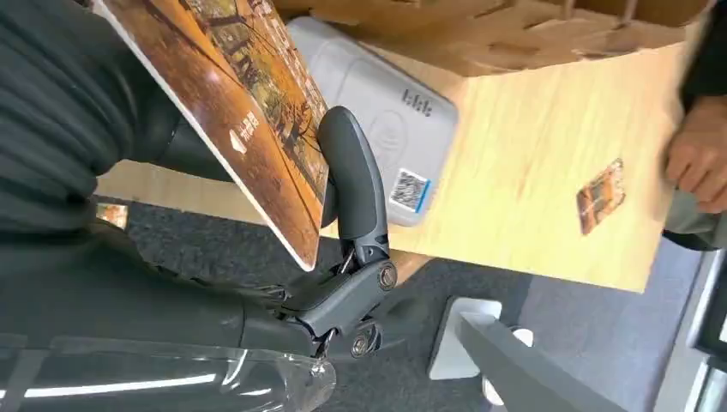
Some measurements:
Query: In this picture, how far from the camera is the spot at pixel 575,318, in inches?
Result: That's 75.3 inches.
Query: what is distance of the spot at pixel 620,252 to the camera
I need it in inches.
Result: 17.5 inches.
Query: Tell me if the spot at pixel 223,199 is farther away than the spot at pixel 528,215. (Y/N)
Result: N
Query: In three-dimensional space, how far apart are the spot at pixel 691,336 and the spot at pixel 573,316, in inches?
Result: Looks like 58.2 inches.
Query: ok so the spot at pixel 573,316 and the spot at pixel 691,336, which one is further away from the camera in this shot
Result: It's the spot at pixel 691,336.
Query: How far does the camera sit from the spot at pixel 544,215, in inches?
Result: Close to 13.8 inches.
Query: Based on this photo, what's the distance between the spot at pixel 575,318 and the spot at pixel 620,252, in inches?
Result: About 68.6 inches, straight-line.
